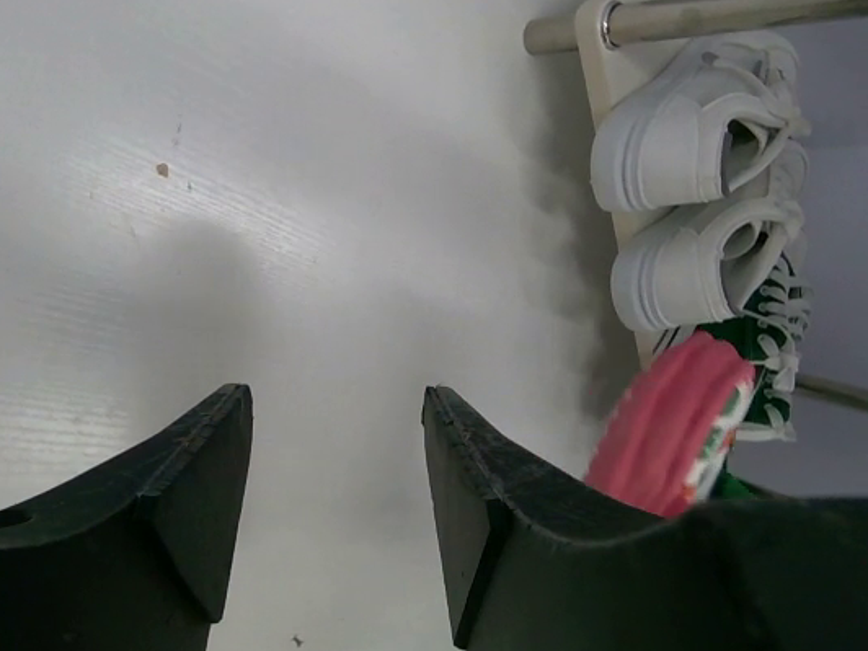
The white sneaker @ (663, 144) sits 39.9 cm from the camera.
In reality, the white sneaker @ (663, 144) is 9.4 cm wide.
